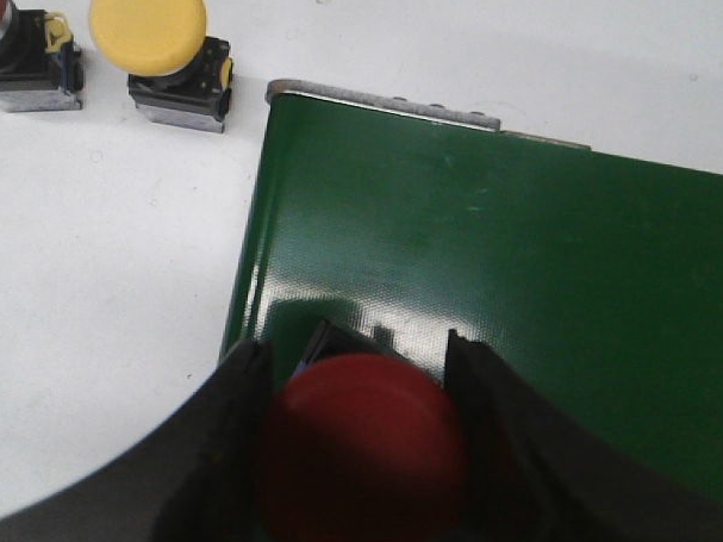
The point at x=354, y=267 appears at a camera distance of 0.195 meters.
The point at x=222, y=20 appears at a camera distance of 0.268 meters.
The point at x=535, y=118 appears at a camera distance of 0.274 meters.
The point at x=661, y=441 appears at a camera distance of 0.197 meters.
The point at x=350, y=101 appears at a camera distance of 0.197 meters.
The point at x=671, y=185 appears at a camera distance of 0.203 meters.
